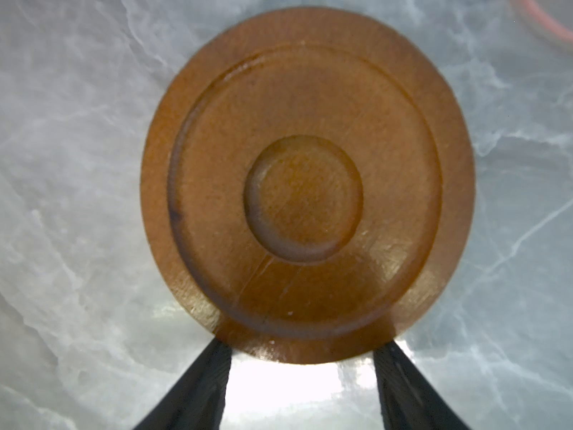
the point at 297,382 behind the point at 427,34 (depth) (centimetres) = 2.3
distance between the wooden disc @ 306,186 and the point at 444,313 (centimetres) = 7.2
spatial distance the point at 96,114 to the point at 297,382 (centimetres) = 12.3
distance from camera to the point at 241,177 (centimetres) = 8.5
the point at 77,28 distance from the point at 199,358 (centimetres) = 11.4
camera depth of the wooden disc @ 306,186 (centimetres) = 8.5
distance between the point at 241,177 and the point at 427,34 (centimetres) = 7.8
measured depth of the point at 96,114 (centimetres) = 9.1
